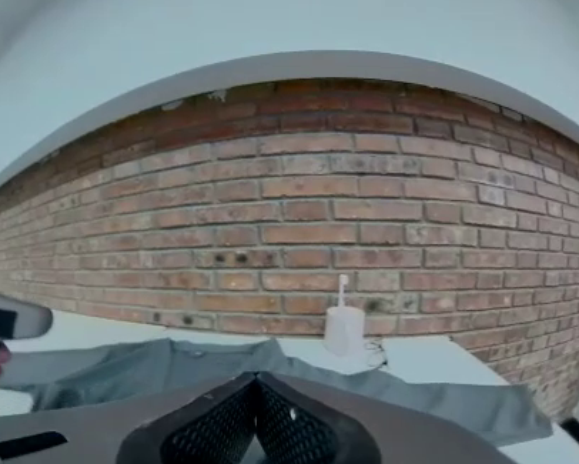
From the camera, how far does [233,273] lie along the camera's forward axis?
0.536 m

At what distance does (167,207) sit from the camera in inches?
21.91

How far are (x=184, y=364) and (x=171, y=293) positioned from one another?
243 millimetres

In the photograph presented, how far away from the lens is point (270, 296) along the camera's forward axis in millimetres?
529

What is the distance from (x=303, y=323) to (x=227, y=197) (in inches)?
15.06

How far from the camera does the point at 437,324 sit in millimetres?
511

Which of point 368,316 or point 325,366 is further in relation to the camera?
point 368,316

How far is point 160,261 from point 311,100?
2.018 feet

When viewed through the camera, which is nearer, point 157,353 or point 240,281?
point 157,353

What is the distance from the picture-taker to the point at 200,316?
53.0 centimetres

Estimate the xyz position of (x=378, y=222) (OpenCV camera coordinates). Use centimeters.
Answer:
(22.3, -2.8, 53.6)

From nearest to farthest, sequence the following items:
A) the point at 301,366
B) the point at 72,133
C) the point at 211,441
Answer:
the point at 211,441, the point at 301,366, the point at 72,133

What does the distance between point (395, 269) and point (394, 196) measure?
0.182 meters

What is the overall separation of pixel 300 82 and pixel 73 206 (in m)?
0.878

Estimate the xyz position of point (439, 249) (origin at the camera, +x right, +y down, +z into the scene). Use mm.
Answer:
(398, 32, 525)

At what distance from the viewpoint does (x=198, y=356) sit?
0.393 m

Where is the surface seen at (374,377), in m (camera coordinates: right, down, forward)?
(0.158, 0.246, 0.317)

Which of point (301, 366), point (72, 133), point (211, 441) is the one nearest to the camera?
point (211, 441)

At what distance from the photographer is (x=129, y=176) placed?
1.865ft

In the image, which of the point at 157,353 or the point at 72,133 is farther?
the point at 72,133

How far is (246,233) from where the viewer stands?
54.3 centimetres

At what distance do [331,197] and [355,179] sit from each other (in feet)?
0.255

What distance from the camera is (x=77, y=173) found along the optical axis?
1.907 ft
